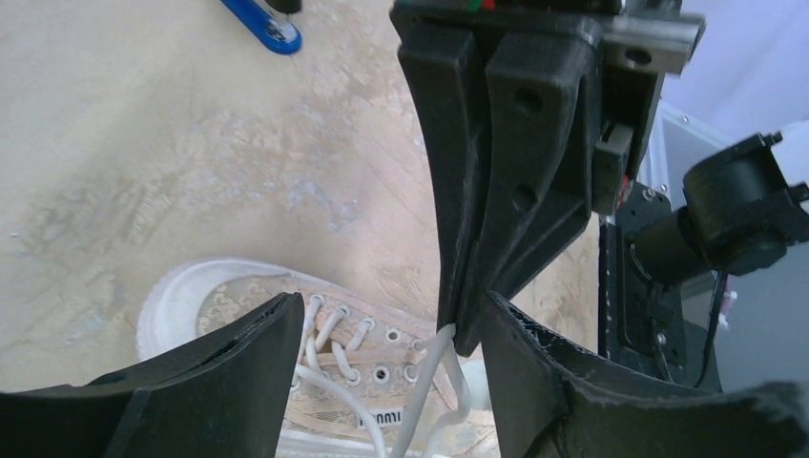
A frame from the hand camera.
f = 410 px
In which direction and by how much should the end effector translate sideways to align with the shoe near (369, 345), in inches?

0.6 in left

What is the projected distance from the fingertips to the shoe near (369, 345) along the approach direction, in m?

0.024 m

